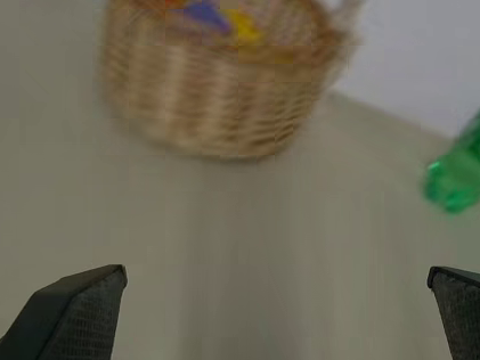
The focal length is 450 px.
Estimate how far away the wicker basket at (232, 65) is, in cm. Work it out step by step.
Physical size: about 19.9 cm
Endpoints: (104, 65), (342, 65)
Size in pixels = 342 - 104 = 238 px
Distance from the camera = focal length * physical size / size in pixels = 450 * 19.9 / 238 = 37.6 cm
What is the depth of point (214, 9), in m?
0.454
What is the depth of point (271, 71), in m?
0.336
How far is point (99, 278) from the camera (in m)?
0.089
